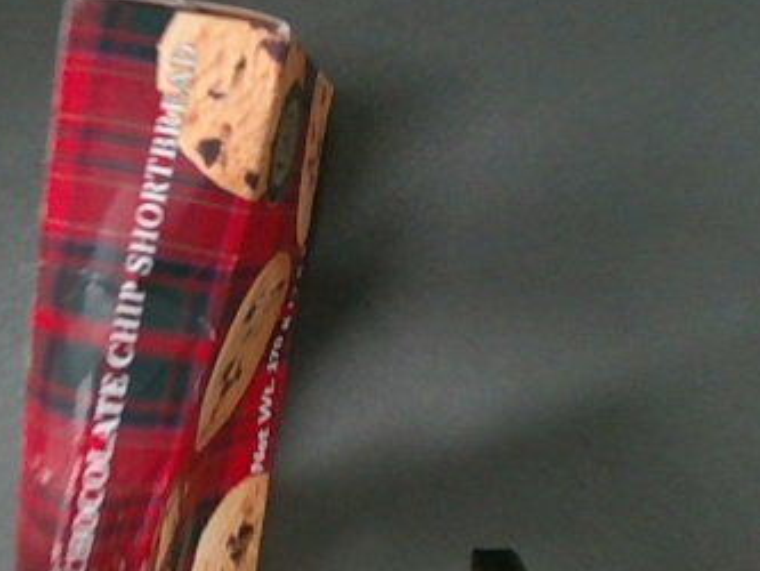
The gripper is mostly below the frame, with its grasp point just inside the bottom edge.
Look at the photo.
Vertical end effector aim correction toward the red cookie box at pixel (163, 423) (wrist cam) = up
